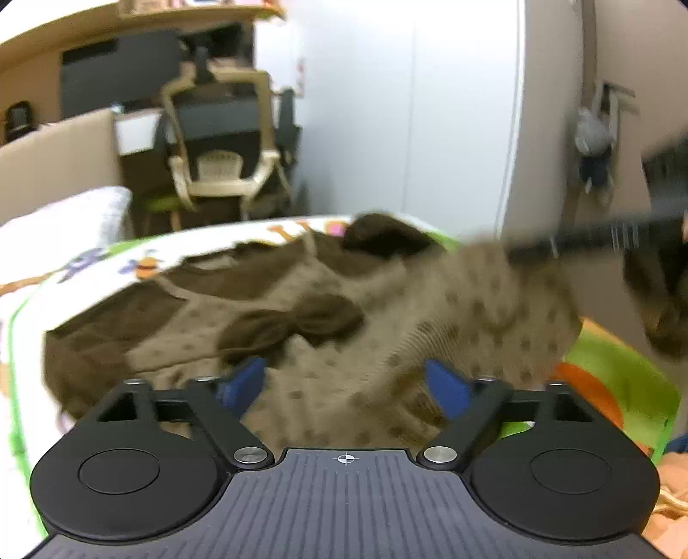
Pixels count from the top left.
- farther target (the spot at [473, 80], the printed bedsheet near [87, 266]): the spot at [473, 80]
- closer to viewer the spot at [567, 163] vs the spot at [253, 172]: the spot at [567, 163]
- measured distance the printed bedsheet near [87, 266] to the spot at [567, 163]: 49.6 inches
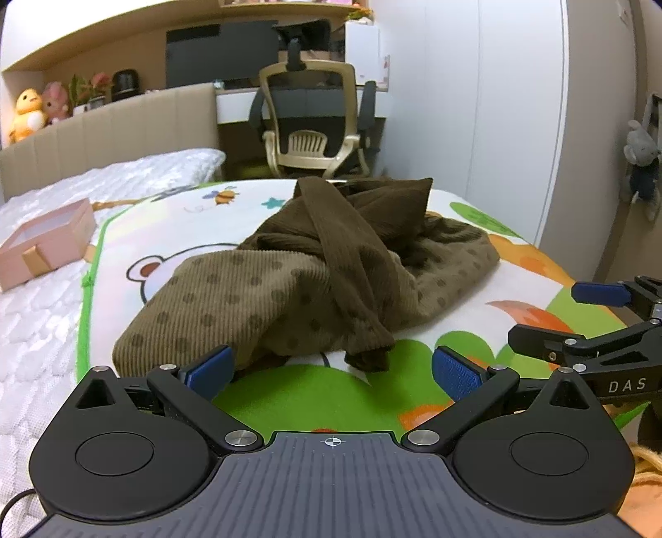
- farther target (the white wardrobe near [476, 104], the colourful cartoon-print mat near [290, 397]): the white wardrobe
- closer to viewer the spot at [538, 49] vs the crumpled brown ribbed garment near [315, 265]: the crumpled brown ribbed garment near [315, 265]
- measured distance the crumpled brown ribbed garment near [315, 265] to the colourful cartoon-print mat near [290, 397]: 4.1 inches
